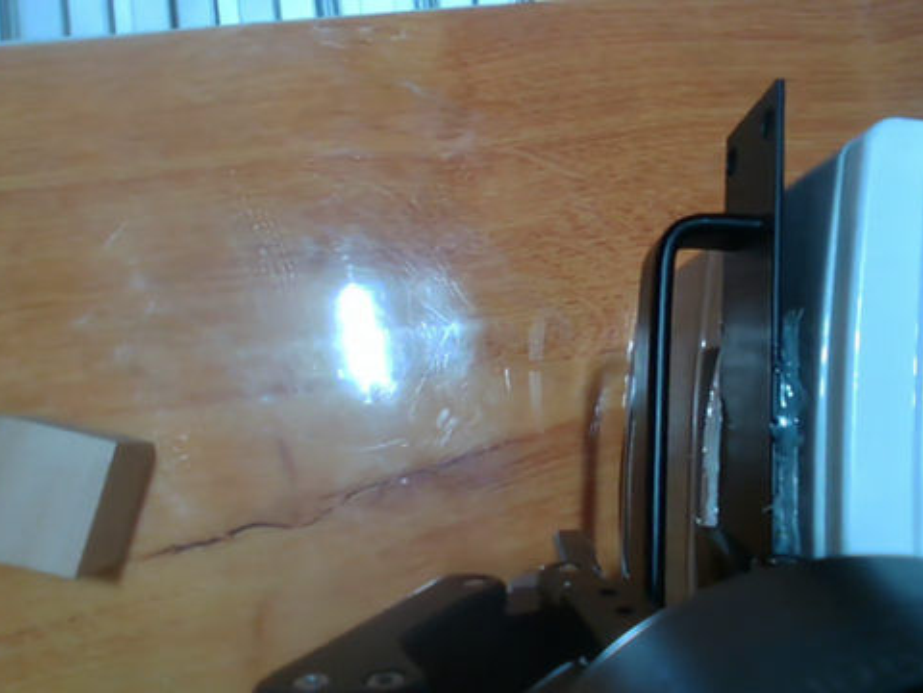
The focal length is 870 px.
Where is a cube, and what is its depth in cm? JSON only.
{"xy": [52, 499], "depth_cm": 31.1}
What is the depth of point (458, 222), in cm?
38.9
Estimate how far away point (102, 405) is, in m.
0.36
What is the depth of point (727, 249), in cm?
24.2
